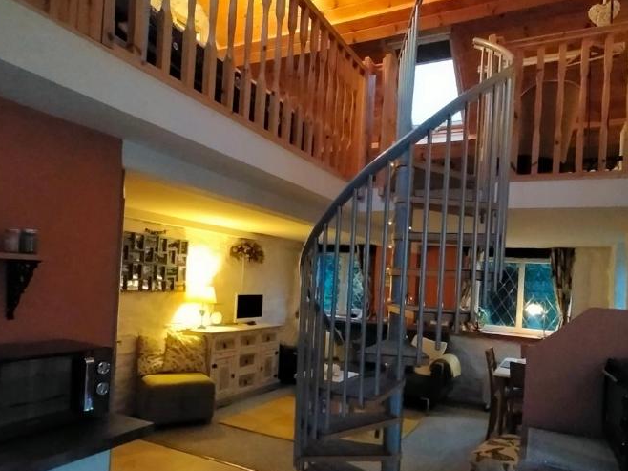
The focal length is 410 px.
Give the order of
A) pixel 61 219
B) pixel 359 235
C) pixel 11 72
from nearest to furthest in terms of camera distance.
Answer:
1. pixel 11 72
2. pixel 61 219
3. pixel 359 235

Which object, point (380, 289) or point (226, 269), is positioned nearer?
point (380, 289)

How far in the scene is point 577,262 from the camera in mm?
5021

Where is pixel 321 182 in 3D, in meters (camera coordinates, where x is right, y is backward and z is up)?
(0.07, -3.08, 0.36)

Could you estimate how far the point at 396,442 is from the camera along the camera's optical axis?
2.32 m

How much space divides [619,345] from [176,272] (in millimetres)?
4279

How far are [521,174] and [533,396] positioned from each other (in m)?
1.79

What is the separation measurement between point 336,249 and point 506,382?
2.49 m

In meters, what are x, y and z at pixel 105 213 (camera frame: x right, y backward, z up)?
(-0.98, -2.12, 0.09)

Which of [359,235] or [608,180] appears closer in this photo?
[608,180]

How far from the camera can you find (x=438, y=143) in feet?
16.2

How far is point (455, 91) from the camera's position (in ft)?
17.8

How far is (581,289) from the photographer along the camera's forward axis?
4947 mm

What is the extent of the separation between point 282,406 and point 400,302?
3.17m

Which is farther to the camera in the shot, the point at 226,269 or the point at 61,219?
the point at 226,269

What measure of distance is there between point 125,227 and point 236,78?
2.36 meters

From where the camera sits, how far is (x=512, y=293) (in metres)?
5.54

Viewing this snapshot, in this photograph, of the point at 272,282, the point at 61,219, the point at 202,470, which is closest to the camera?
the point at 61,219

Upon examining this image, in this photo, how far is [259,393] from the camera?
5236 millimetres

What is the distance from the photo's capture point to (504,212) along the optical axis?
216 cm

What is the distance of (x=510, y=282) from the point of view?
18.3 ft

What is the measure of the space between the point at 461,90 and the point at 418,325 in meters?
4.08

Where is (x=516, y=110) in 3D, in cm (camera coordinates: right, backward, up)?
(153, -309, 91)
